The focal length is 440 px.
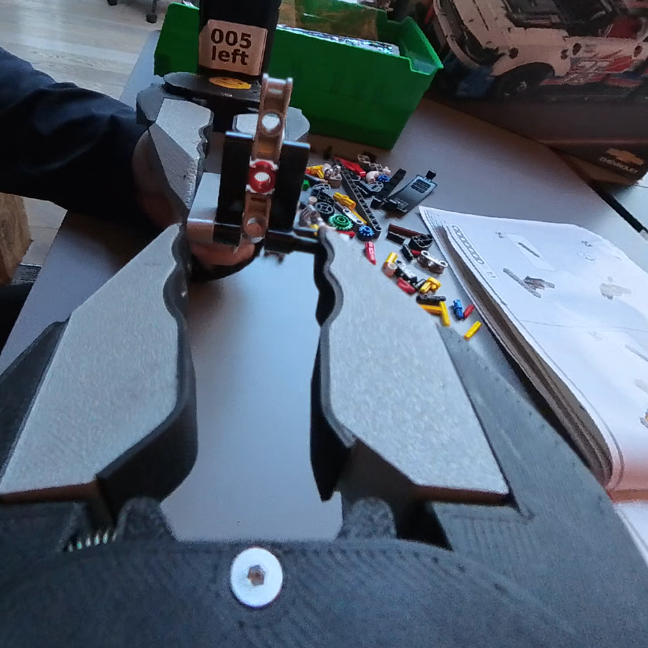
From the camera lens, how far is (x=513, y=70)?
0.622 meters

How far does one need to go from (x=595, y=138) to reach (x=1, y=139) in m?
0.709

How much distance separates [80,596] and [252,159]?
0.106m

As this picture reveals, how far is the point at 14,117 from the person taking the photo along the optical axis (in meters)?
0.273

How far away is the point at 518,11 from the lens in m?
0.579

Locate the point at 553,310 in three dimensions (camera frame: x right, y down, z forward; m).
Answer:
(0.169, -0.016, 0.376)

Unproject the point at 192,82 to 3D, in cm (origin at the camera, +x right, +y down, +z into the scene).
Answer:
(-7.7, -13.9, 22.8)

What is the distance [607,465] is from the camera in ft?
0.921

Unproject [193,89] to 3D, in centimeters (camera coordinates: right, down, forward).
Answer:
(-7.3, -12.9, 21.8)

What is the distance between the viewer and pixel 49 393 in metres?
0.072

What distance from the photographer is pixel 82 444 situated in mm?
66

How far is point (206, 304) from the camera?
0.938ft

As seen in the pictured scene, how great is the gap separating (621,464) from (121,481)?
28.6cm

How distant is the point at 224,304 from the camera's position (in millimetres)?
291

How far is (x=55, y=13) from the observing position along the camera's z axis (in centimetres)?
228.7
